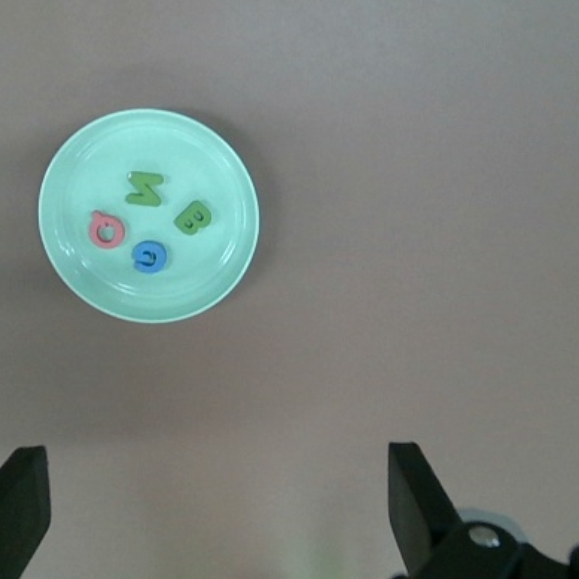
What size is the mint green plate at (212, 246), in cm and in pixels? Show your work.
Actual span ≈ 19.6 cm
Edges: (39, 215), (258, 215)
Apparent span = 258 - 39 = 219 px
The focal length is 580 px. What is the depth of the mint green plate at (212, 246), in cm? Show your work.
Depth = focal length · actual span / apparent span = 580 · 19.6 / 219 = 51.9 cm
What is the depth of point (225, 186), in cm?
53.3
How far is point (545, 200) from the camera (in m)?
0.547
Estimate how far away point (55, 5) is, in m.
0.492
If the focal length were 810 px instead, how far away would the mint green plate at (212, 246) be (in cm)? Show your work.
Depth = focal length · actual span / apparent span = 810 · 19.6 / 219 = 72.5 cm
